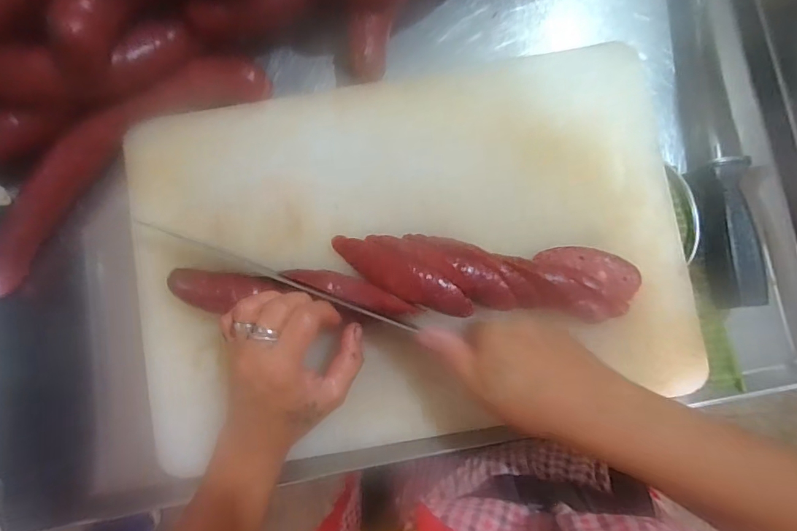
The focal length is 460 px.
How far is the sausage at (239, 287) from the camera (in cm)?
35.8
